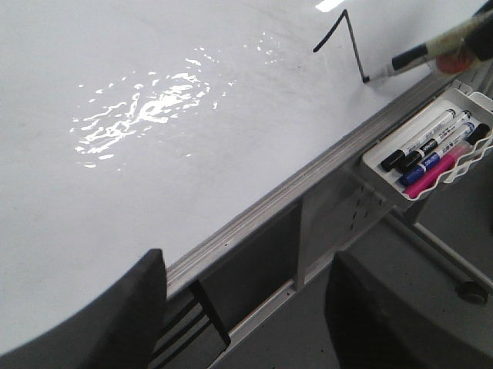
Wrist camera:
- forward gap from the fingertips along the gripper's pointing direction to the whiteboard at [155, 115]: 6 in
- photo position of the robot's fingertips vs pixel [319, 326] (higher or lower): higher
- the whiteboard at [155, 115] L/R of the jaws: left
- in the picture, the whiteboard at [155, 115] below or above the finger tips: above
